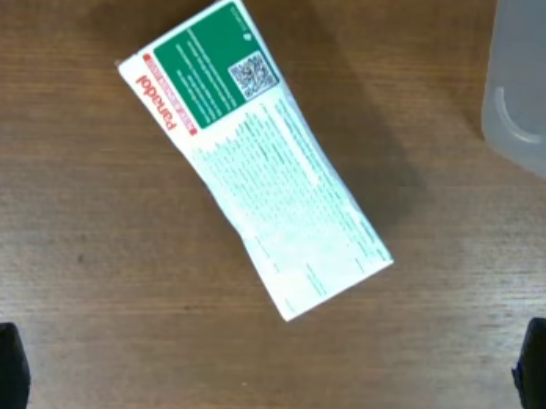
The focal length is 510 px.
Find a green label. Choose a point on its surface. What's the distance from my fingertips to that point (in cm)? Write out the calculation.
Where the fingertips would meet: pixel (272, 349), depth: about 9.5 cm
Green label: pixel (215, 63), depth: about 18.4 cm
Ahead = object depth - fingertip depth = 18.4 - 9.5 = 8.9 cm
Right of the fingertips: about -2.1 cm
Down from the fingertips: about -7.2 cm
Total distance = sqrt(ahead^2 + right^2 + down^2) = sqrt(8.9^2 + (-2.1)^2 + (-7.2)^2) = 11.6 cm
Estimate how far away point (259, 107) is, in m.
0.187
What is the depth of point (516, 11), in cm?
21.4
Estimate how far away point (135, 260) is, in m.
0.230
